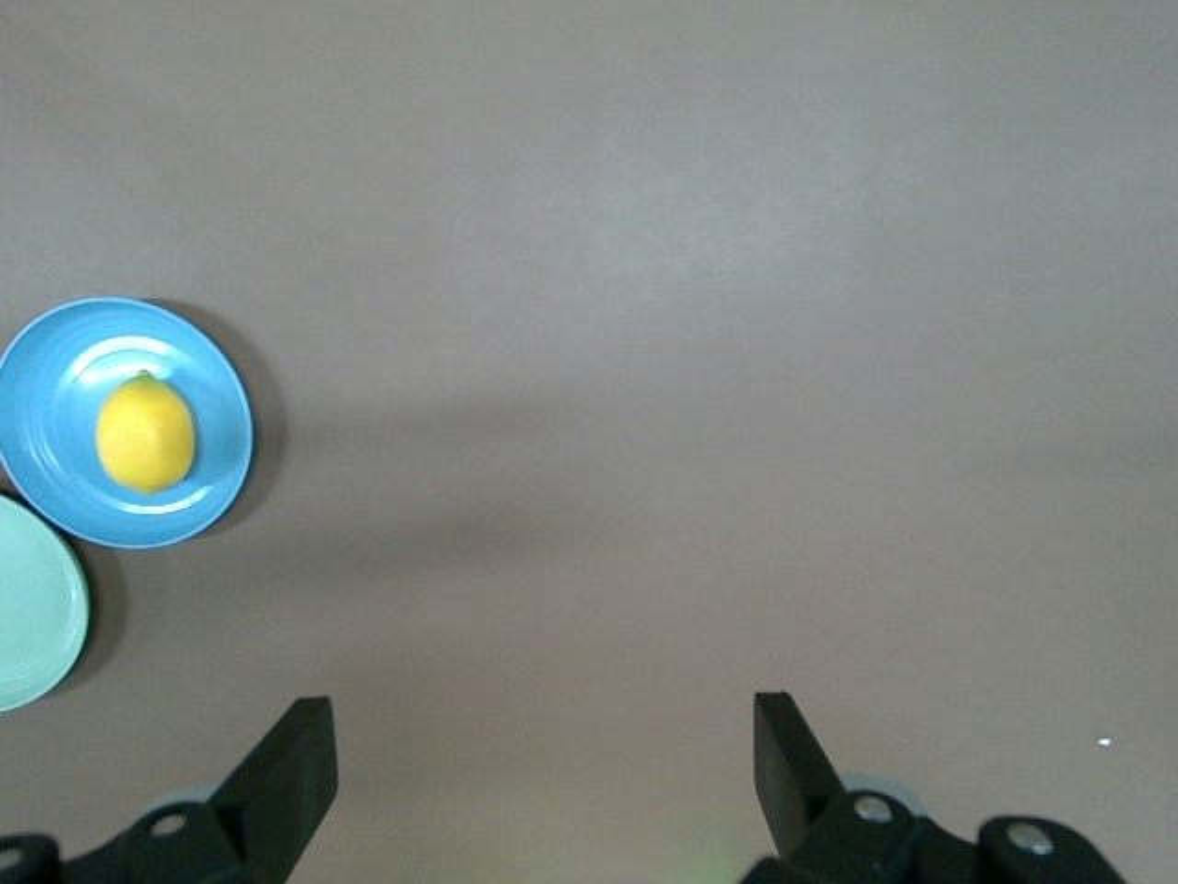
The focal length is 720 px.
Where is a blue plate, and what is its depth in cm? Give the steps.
Location: (92, 345)
Edge pixels: (126, 299), (126, 547)
Apparent span = 547 - 299 = 248 px
Real span ≈ 19.8 cm
Distance = focal length × real span / apparent span = 720 × 19.8 / 248 = 57.5 cm
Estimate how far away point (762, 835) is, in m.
0.658
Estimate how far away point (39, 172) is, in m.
0.533
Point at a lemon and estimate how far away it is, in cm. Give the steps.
Location: (144, 437)
Edge pixels: (114, 391), (175, 483)
Apparent span = √((175 - 114)² + (483 - 391)²) = 110 px
Real span ≈ 7.8 cm
Distance = focal length × real span / apparent span = 720 × 7.8 / 110 = 51.1 cm
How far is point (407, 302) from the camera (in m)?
0.558
